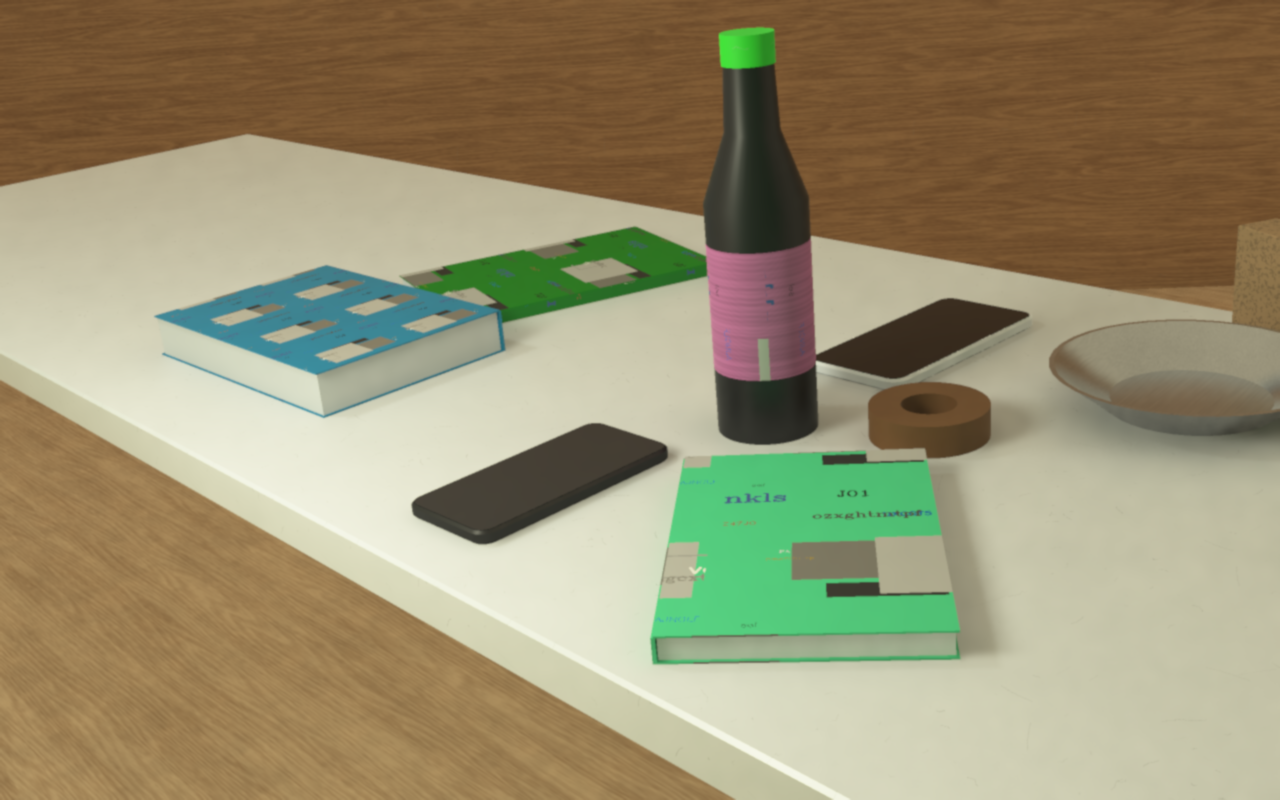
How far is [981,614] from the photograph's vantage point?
650mm

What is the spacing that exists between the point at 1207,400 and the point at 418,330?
0.508 m

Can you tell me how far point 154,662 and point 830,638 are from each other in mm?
1891

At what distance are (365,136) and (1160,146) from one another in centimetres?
195.3

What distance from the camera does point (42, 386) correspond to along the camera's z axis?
109.1 cm

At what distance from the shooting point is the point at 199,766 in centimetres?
201.0

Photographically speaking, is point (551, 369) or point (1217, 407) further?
point (551, 369)

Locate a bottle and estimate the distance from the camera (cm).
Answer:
(759,258), 80.5 cm

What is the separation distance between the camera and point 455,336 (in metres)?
1.011

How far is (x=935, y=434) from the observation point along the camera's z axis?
0.804 m

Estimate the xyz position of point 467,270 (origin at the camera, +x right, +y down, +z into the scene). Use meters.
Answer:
(-0.143, -0.108, 1.212)

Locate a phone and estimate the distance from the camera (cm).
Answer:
(921,343), 96.1 cm

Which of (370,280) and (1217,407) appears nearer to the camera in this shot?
(1217,407)

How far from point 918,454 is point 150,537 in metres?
2.221

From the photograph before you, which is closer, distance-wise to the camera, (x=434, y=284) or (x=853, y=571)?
(x=853, y=571)

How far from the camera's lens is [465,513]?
30.47 inches

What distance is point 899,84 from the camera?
11.441 feet

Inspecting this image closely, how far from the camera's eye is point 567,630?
26.26 inches

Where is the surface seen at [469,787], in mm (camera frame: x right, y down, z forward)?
(-224, 509, 1914)
